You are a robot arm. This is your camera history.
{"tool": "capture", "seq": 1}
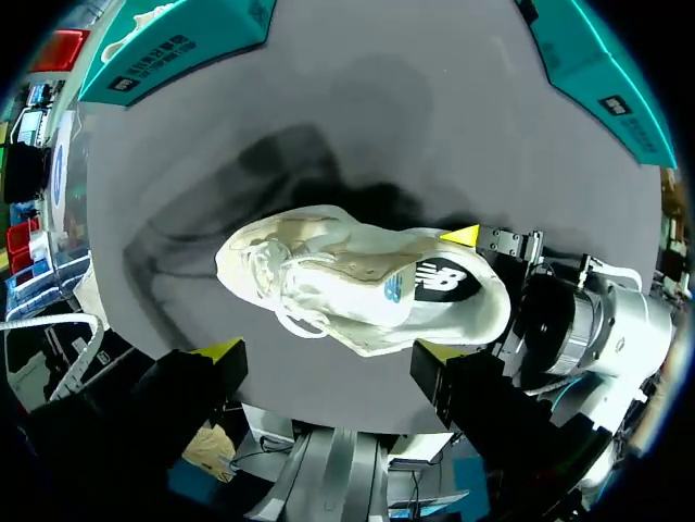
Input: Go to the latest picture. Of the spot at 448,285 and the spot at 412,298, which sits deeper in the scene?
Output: the spot at 448,285
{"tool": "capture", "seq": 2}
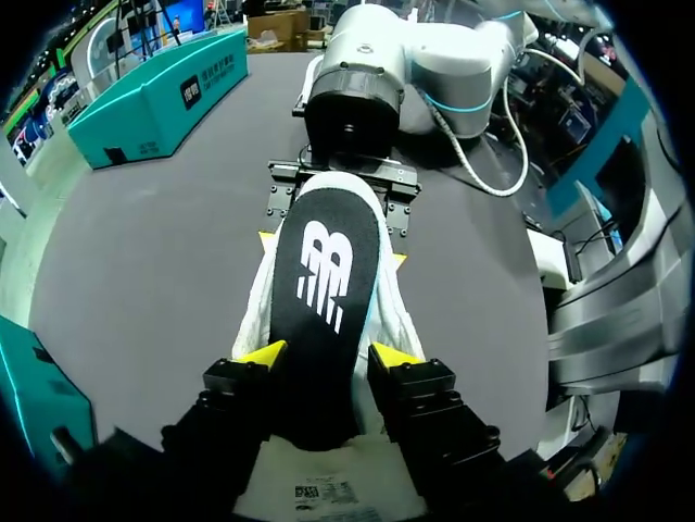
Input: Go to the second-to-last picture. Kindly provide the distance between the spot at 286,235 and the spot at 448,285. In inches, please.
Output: about 6.2 inches
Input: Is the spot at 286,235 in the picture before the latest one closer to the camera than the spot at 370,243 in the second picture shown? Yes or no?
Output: no
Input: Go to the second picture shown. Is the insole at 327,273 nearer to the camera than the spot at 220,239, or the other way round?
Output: the insole at 327,273
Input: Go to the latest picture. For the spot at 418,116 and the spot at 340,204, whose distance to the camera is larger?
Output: the spot at 418,116
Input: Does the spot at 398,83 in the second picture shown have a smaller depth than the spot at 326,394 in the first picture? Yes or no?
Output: yes
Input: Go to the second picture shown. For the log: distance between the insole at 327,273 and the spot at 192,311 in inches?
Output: about 6.5 inches
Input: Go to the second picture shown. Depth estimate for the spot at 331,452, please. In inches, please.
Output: about 5.9 inches
